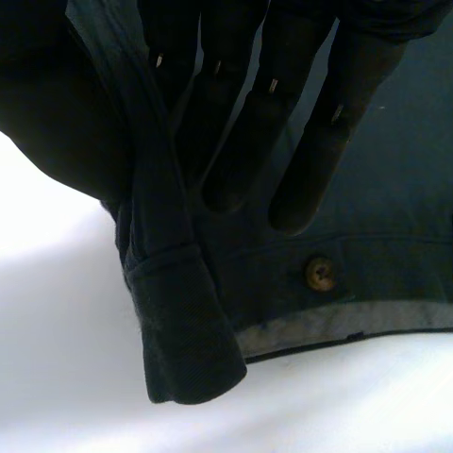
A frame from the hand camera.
- Any idea how wide the button is in metres?
- The button: about 0.016 m.
- the depth at the button in metres?
- 0.214 m or so.
